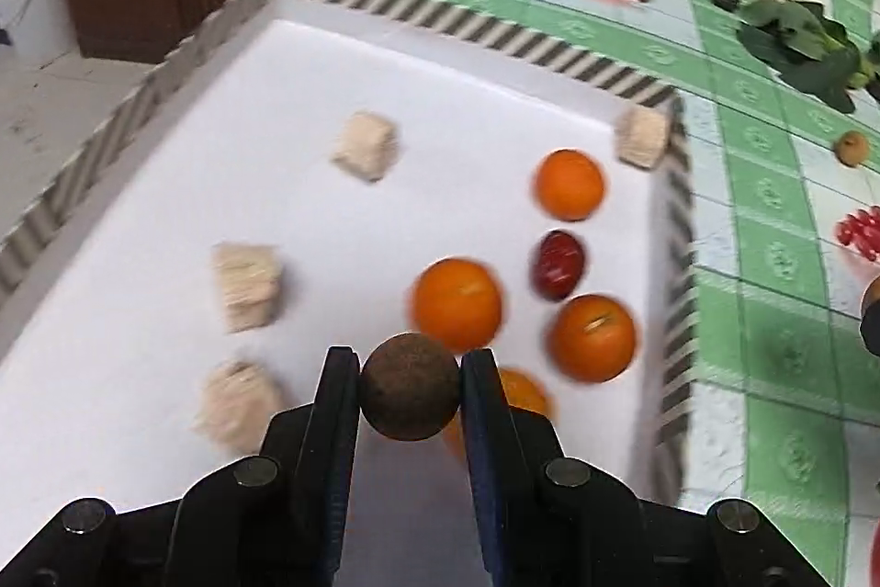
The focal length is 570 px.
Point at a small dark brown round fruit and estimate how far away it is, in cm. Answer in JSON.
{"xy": [410, 400], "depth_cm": 11.1}
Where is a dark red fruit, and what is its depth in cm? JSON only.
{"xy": [558, 263], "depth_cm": 20.4}
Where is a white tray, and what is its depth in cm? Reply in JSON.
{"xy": [322, 65], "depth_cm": 27.7}
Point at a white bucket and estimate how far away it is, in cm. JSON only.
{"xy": [28, 1], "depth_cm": 132.4}
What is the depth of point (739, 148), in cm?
29.1
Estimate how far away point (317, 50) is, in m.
0.284
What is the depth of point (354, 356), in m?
0.118
